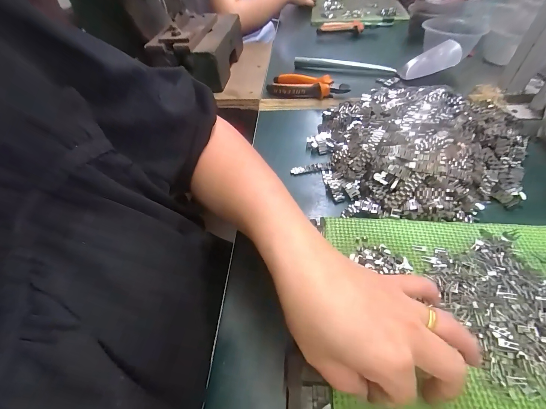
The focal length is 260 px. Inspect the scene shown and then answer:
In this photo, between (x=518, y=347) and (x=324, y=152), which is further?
(x=324, y=152)

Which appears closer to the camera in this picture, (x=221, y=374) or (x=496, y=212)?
(x=221, y=374)

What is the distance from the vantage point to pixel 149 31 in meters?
0.583

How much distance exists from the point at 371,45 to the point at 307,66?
24.8 centimetres

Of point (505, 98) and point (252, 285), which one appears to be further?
point (505, 98)

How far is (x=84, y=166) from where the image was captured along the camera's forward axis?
0.151 metres

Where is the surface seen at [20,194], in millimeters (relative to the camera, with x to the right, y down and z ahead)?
(-129, -5, 132)

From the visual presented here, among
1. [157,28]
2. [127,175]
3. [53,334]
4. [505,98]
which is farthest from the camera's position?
[157,28]

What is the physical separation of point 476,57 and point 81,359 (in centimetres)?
81.0

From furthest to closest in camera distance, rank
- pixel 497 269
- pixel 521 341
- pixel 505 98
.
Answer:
pixel 505 98 → pixel 497 269 → pixel 521 341

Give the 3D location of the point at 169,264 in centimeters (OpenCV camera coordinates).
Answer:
(-7.0, 4.1, 17.5)

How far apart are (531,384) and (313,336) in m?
0.176

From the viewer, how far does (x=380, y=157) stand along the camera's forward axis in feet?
1.016

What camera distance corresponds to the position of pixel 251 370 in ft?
0.714

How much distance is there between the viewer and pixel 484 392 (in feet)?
0.625

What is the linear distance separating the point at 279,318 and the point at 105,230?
162mm

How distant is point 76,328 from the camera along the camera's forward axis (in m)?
0.123

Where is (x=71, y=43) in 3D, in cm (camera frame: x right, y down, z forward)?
(-13.0, -10.4, 16.7)

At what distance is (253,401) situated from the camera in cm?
20.4

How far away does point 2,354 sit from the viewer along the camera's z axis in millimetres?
114

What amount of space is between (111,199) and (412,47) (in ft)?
2.530

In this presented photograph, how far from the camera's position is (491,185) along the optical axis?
312mm

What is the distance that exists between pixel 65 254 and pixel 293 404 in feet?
0.586
